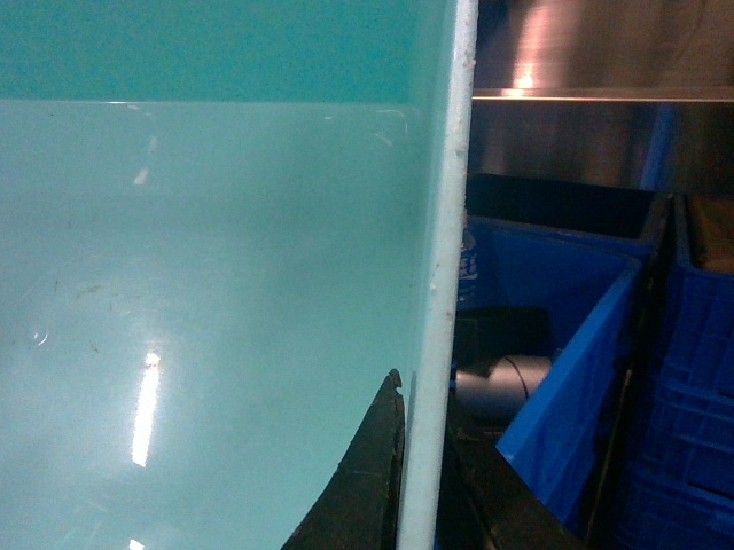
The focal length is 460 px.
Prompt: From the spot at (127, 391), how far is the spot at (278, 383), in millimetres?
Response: 57 millimetres

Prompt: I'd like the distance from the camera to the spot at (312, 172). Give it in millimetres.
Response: 177 millimetres

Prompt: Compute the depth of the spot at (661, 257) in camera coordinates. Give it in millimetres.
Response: 633 millimetres

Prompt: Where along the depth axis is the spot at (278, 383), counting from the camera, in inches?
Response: 6.4 inches

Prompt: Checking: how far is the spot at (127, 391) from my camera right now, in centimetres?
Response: 16.8 centimetres

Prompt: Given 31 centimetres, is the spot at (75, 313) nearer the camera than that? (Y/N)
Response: Y

